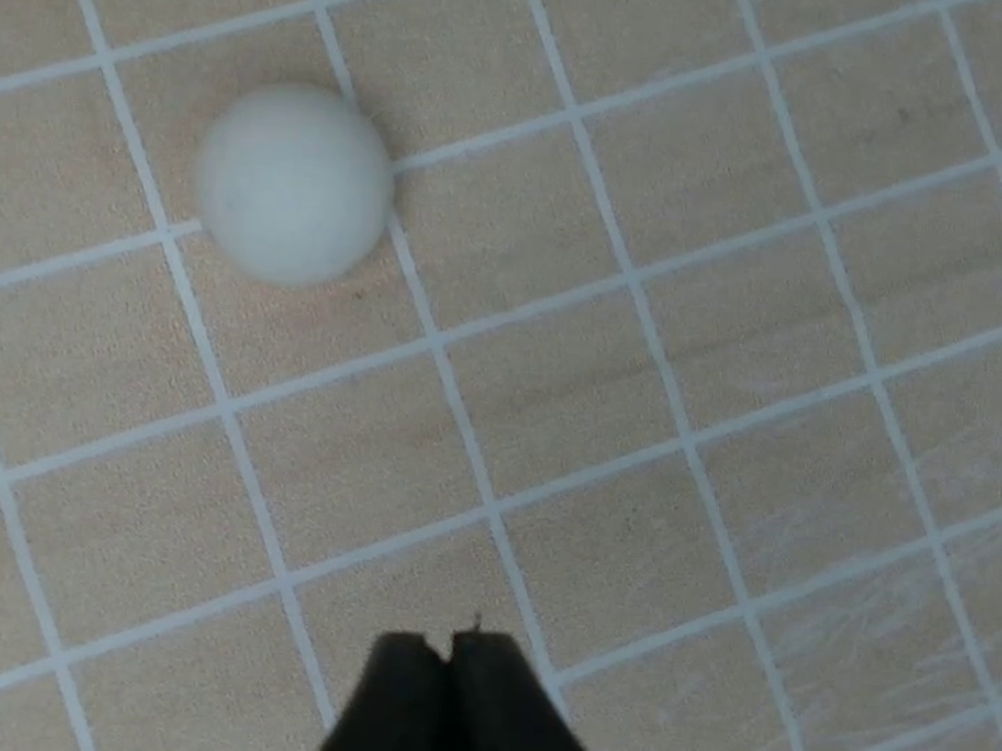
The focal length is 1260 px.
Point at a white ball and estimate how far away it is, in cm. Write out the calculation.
Position in the image: (296, 165)
Endpoints: (294, 84), (294, 284)
Apparent span = 284 − 84 = 200 px
Real span ≈ 3.9 cm
Distance = focal length × real span / apparent span = 1260 × 3.9 / 200 = 24.6 cm
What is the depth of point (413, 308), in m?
0.276
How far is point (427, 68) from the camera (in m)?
0.282
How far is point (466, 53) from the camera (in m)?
0.284
